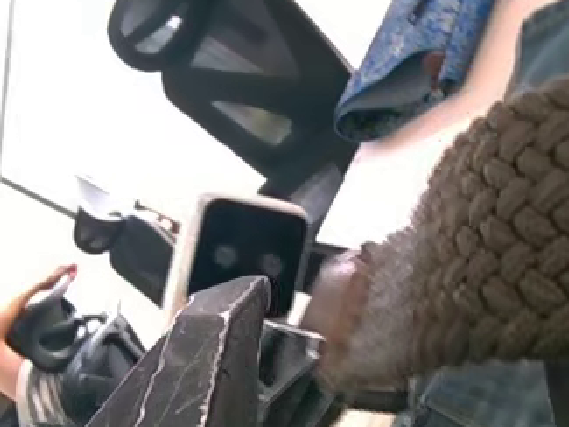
Pixel (480, 25): more than 130 cm from the lens or not? Return a boolean.
=> false
Depth-wise, pixel (237, 221) or pixel (473, 233): which comes first?
=> pixel (473, 233)
Pixel (541, 265): more than 20 cm from the lens or not? Return a boolean.
=> false
What distance is there between pixel (480, 25) and pixel (473, 233)? Use centimeters.
=> 54.0 cm
